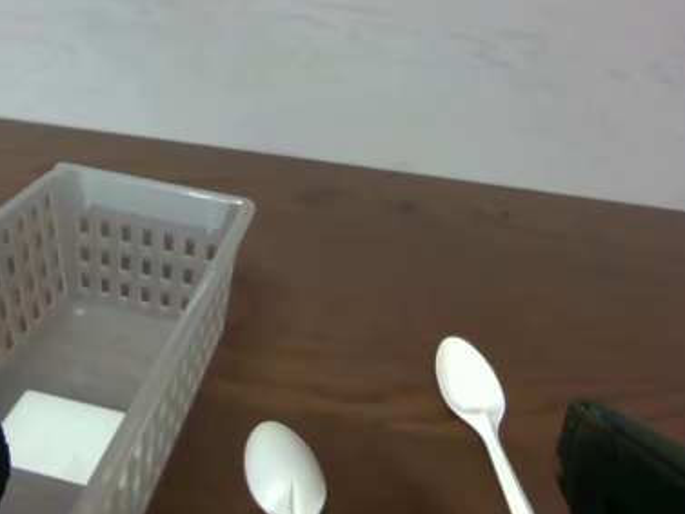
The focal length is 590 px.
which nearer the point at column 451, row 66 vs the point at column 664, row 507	The point at column 664, row 507
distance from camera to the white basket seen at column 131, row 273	0.349 metres
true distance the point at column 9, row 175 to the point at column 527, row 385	0.444 metres
